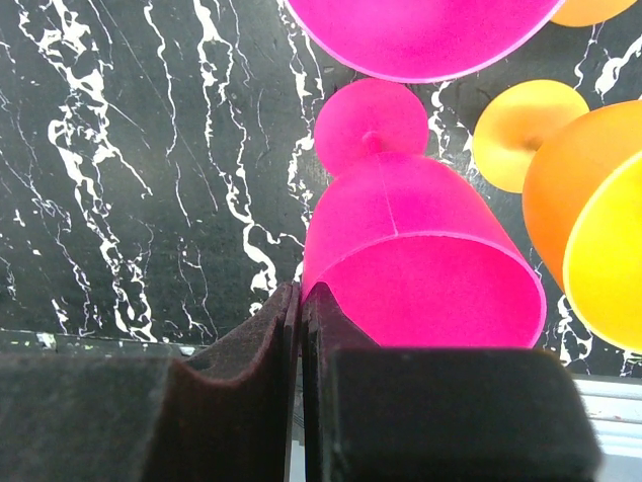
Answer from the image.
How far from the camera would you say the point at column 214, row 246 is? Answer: 33.5cm from the camera.
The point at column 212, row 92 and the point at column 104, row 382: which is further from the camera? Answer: The point at column 212, row 92 lies farther out.
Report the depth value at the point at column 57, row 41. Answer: I'd estimate 27.8cm.
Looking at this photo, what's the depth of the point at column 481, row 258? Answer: 16.5cm.
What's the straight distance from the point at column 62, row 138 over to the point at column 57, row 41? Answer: 7.0cm or so.
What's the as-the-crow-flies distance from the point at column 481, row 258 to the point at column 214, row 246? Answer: Approximately 23.1cm.
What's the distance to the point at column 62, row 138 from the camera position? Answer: It's 31.0cm away.
